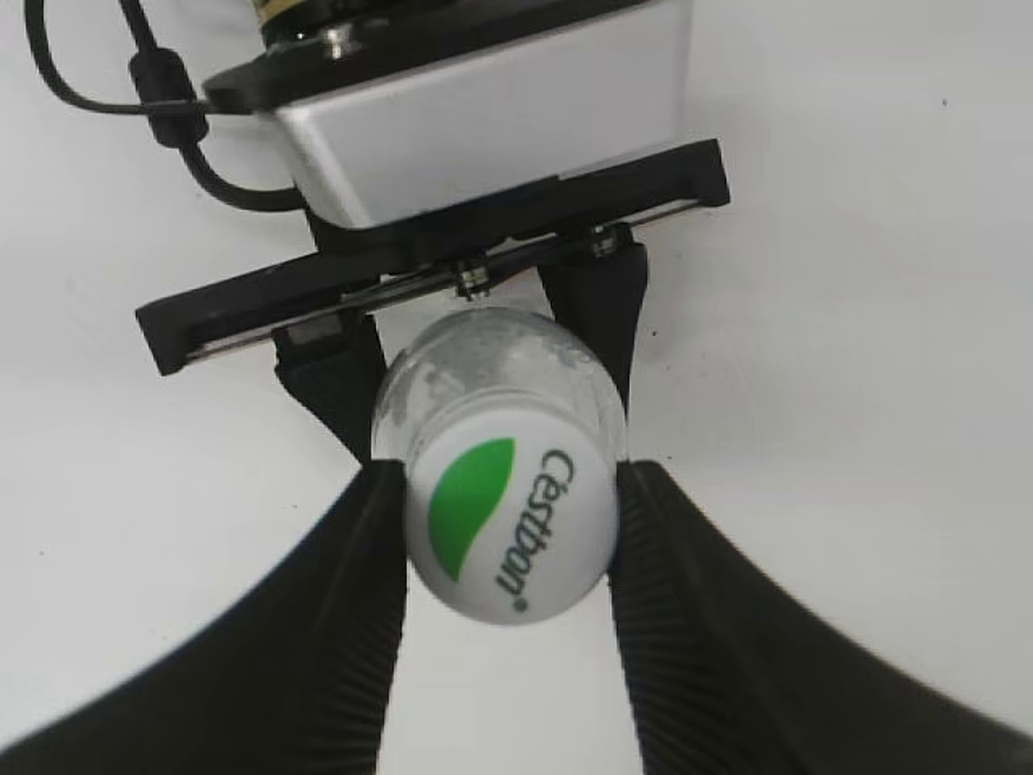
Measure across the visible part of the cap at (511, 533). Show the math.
Actual size ≈ 3.1 cm
Opposite edges: (511, 406), (511, 624)
Size in pixels = 624 - 406 = 218 px
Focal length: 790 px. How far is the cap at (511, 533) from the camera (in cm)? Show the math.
Distance from the camera = focal length * actual size / size in pixels = 790 * 3.1 / 218 = 11.2 cm
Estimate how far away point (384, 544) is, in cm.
10.1
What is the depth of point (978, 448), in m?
0.299
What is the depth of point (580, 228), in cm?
21.1
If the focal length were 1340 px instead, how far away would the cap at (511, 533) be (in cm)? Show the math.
Distance from the camera = focal length * actual size / size in pixels = 1340 * 3.1 / 218 = 19.1 cm
